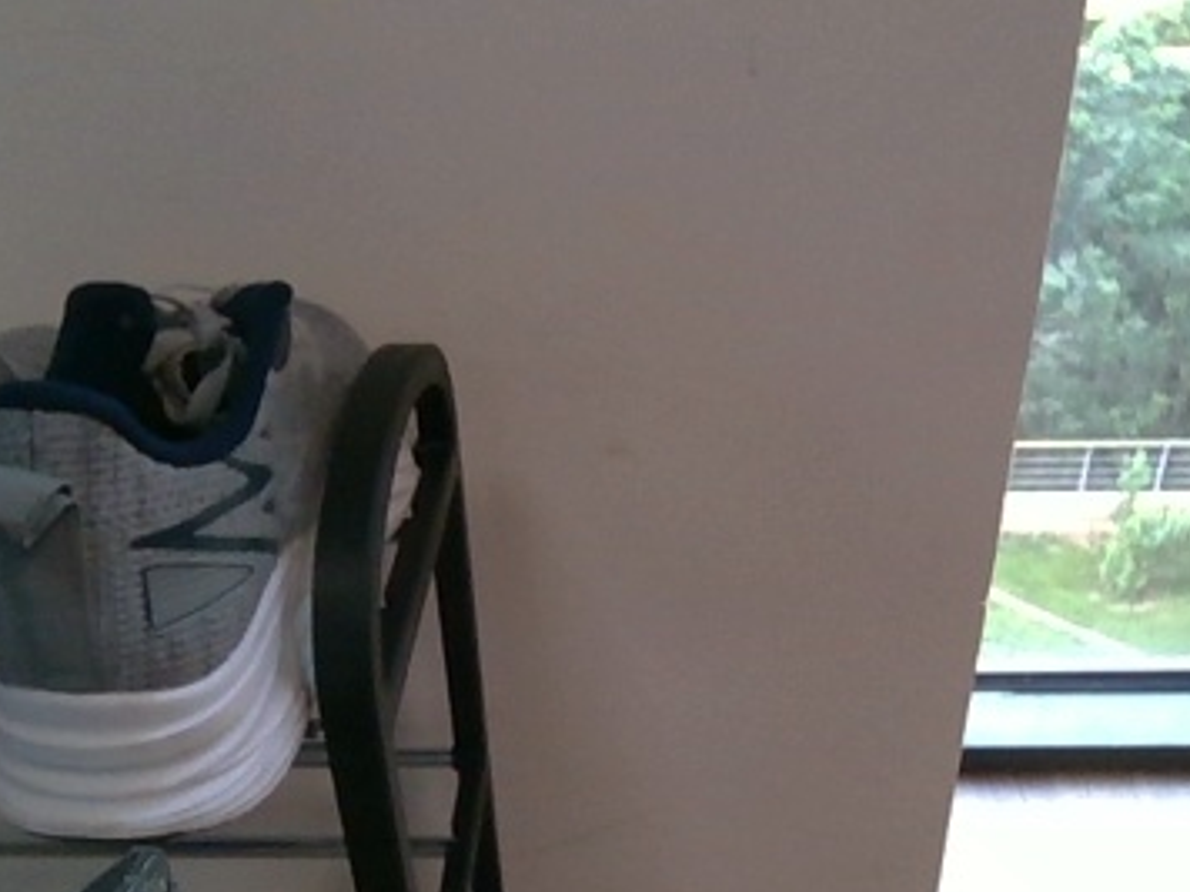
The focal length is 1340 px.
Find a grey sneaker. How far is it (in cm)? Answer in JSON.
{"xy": [142, 482], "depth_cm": 31.3}
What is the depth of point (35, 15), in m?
0.460
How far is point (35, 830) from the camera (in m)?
0.348
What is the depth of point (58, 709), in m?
0.330
